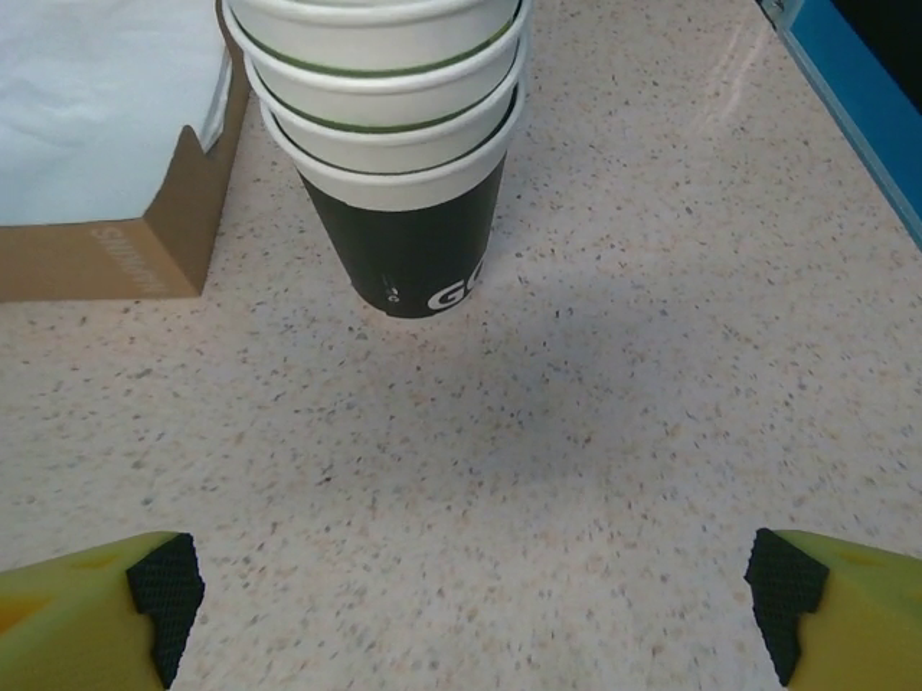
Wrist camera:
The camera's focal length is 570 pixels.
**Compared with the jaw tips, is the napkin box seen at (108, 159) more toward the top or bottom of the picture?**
top

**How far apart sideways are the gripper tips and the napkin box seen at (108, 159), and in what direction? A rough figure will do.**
17 centimeters left

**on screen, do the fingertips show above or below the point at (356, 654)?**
above

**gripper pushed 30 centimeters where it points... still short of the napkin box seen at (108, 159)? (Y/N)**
N

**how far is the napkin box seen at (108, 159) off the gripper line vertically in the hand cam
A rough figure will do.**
4 centimeters up

